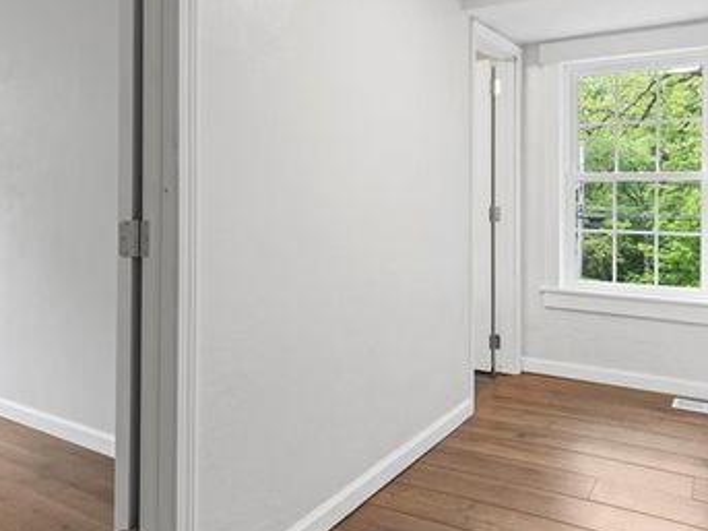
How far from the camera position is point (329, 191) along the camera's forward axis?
229cm

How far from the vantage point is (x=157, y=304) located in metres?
1.74

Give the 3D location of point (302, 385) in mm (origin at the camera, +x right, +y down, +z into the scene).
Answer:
(-175, 395, 2224)

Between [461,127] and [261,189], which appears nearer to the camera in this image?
[261,189]

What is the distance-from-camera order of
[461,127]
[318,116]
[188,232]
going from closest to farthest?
[188,232]
[318,116]
[461,127]

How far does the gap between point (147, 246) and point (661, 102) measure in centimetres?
334

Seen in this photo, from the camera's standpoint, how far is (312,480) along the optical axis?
2.31 meters

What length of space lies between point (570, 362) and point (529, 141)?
1470 millimetres

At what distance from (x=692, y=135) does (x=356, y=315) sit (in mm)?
2561

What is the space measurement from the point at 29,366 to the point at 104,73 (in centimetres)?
158

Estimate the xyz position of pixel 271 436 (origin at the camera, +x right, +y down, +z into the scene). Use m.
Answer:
(-0.26, 0.53, 2.10)

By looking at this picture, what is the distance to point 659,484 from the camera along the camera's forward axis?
2.75 m

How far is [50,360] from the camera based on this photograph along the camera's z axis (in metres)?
3.28

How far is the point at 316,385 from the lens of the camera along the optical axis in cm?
231

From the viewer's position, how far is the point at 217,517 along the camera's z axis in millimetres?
1911

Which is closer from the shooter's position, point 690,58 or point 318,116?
point 318,116

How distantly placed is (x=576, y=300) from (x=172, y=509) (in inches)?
121

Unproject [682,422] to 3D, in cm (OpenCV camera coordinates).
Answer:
(172, 80, 344)

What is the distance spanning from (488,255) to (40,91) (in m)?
2.87

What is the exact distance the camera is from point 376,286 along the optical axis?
264 cm

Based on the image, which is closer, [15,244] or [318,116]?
[318,116]

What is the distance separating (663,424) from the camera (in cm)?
341

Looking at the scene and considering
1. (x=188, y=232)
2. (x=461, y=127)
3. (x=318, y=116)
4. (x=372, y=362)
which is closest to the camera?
(x=188, y=232)
